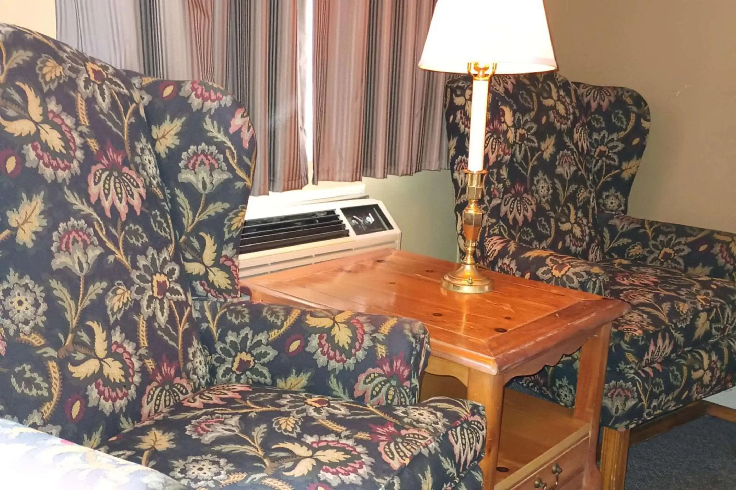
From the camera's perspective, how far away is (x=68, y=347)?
3.44ft

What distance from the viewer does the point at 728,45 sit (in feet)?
7.56

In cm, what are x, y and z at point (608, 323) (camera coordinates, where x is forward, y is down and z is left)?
(154, 17, -52)

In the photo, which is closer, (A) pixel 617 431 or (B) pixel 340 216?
(A) pixel 617 431

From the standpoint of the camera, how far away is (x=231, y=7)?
1709mm

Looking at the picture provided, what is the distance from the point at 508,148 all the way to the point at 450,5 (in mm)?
656

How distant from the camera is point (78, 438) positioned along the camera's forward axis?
3.37ft

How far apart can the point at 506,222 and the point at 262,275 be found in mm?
722

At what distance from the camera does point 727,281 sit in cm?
199

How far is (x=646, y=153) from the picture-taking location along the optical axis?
255 centimetres

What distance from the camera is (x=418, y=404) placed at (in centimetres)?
116

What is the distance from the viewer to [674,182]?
248 cm

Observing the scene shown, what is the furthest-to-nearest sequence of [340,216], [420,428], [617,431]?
[340,216] > [617,431] > [420,428]

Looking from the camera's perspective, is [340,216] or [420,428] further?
[340,216]

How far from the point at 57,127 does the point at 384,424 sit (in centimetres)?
68

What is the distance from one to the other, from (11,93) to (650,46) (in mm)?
2137

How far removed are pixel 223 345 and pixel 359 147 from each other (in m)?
0.93

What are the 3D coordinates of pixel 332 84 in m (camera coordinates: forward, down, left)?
(1.99, -0.45, 0.10)

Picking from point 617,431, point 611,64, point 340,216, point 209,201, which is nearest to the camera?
point 209,201

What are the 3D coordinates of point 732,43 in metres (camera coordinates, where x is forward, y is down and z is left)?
(2.30, -0.65, -1.18)

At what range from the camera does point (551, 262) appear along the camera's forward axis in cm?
171

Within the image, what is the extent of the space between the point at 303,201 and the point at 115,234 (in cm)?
95

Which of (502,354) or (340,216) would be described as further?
(340,216)
